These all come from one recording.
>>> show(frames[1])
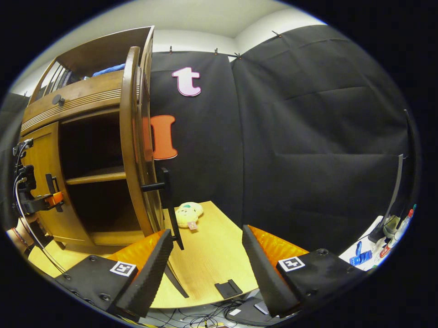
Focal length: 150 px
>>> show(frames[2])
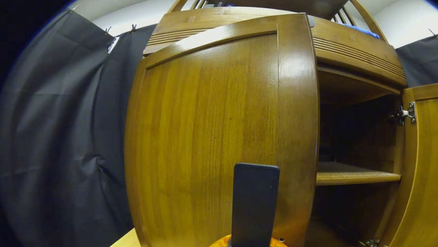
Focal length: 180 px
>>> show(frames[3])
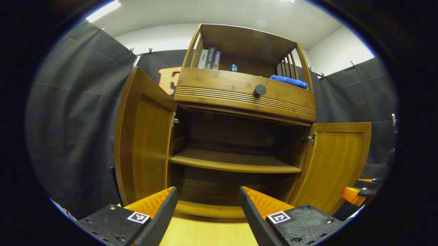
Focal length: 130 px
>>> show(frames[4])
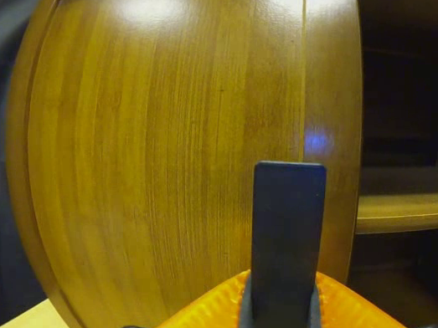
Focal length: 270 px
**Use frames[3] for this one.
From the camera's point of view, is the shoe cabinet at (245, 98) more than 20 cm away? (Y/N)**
Y

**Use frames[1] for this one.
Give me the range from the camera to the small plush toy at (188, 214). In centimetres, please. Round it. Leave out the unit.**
80

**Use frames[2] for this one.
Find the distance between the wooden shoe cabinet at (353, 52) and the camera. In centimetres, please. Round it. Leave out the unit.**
24

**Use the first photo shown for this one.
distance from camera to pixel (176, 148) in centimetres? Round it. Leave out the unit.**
108

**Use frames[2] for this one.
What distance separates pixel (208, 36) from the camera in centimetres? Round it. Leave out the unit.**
21

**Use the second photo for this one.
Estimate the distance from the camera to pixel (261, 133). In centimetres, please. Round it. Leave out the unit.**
16

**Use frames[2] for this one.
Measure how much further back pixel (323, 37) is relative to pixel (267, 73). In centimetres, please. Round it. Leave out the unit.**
8

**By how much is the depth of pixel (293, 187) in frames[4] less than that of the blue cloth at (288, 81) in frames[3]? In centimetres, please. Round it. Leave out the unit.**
34

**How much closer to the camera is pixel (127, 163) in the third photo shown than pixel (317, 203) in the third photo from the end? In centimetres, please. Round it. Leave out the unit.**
40

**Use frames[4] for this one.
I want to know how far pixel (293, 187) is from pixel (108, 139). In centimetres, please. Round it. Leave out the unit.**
12

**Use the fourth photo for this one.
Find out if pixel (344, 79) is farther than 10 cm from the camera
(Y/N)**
Y

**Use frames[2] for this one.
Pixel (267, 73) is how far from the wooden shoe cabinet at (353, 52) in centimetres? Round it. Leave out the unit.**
24

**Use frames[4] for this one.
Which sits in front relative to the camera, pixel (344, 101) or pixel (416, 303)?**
pixel (344, 101)

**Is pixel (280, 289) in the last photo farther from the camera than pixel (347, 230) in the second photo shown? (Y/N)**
N

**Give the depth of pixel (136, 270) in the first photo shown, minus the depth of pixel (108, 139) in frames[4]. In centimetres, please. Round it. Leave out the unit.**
-11

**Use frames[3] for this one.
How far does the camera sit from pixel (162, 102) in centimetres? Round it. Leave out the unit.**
26

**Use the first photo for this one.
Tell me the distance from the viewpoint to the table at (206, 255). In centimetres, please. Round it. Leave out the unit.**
51

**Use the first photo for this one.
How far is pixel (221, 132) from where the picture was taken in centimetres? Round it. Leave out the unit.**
116

